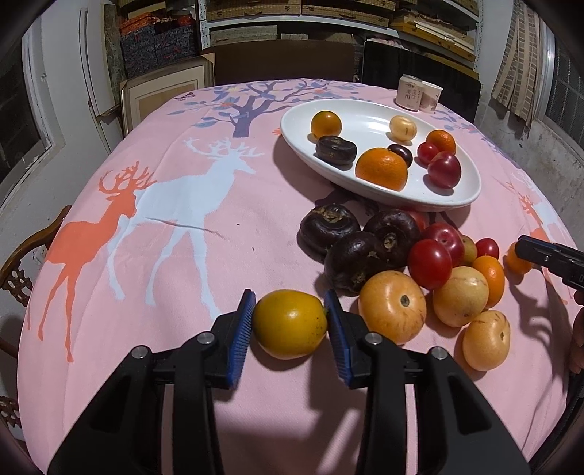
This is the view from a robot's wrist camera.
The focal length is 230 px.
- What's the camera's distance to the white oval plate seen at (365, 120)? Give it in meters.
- Approximately 0.304 meters.
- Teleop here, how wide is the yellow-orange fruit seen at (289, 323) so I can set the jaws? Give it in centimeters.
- About 3.6 centimeters.
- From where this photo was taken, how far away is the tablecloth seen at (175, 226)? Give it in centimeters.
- About 17.2 centimeters from the camera.
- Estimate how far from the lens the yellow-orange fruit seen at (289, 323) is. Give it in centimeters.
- Approximately 9.5 centimeters.
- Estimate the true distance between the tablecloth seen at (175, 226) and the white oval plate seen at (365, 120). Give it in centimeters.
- It's about 30.9 centimeters.
